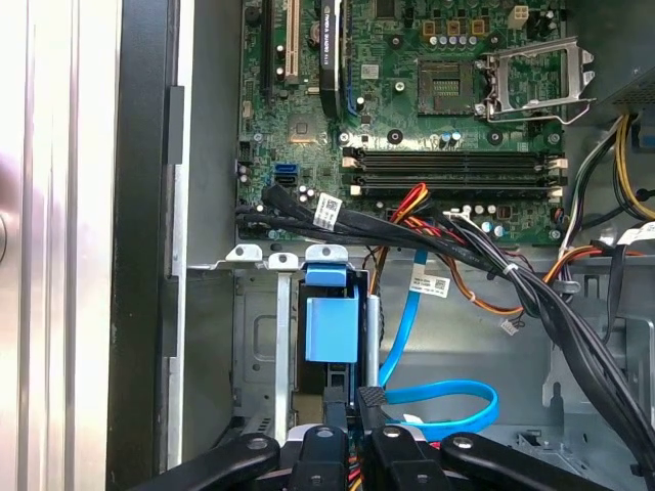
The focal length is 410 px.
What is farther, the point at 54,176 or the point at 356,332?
the point at 54,176

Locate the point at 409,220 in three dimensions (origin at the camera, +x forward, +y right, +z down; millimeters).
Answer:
(260, 54, -19)

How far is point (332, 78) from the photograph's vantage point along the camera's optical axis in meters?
0.245

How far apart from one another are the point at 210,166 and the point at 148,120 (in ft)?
0.291

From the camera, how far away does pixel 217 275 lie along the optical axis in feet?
0.913

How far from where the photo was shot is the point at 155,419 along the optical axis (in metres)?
0.153

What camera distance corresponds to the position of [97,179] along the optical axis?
340 mm

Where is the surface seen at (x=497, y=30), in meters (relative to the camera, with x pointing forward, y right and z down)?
(0.307, 0.132, -0.168)

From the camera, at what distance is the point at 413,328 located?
0.319 m

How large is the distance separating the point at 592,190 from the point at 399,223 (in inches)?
6.69

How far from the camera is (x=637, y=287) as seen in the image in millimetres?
221

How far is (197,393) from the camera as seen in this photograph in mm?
231

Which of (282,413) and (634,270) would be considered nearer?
(282,413)

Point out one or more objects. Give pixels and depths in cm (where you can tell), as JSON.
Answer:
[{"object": "small black connector", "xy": [336, 377], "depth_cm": 17.0}, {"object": "flat blue wire", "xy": [450, 392]}]

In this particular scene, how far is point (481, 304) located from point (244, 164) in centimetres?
20.5

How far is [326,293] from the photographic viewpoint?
170 millimetres

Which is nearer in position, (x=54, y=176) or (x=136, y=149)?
(x=136, y=149)

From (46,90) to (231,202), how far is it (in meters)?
0.203
